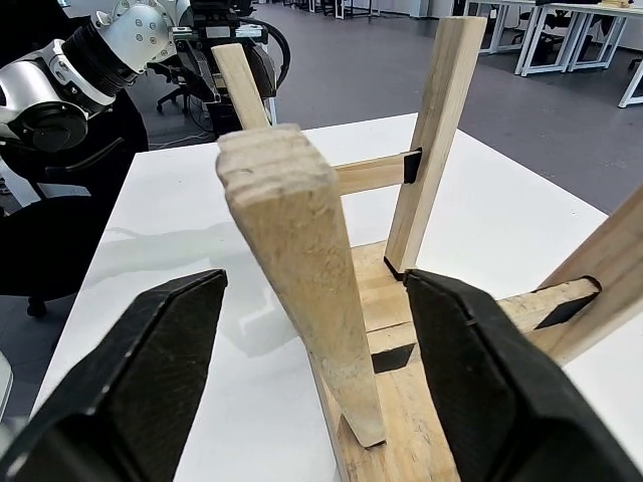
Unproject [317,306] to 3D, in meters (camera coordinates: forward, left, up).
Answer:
(0.083, 0.000, -0.013)

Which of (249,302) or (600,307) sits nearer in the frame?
(600,307)

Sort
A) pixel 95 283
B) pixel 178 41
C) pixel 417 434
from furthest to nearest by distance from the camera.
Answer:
1. pixel 95 283
2. pixel 178 41
3. pixel 417 434

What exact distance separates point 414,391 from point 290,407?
0.101 m

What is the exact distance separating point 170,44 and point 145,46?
2.4 cm

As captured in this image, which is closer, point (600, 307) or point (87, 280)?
point (600, 307)

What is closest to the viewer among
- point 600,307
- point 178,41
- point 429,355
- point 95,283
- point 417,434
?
point 429,355

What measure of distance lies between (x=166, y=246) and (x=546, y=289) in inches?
16.61

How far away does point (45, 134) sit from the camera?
0.303 meters

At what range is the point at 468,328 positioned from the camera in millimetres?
63

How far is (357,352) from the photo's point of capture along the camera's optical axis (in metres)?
0.109

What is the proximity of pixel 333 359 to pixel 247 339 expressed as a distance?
217mm

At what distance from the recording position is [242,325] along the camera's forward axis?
31.7cm

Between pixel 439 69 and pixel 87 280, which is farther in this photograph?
pixel 87 280

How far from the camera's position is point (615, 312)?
14.2 cm

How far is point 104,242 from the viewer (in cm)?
44.2

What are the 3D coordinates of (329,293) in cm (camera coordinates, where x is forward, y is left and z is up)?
(8.1, -0.3, -0.9)

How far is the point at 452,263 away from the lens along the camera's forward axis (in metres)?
0.368

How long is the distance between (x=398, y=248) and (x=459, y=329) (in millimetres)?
251

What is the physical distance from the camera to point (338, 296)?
8.3 centimetres

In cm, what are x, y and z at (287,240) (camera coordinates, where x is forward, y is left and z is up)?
(6.8, 0.7, 0.4)

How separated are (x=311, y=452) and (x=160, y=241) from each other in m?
0.342

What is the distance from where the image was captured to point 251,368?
0.926 ft
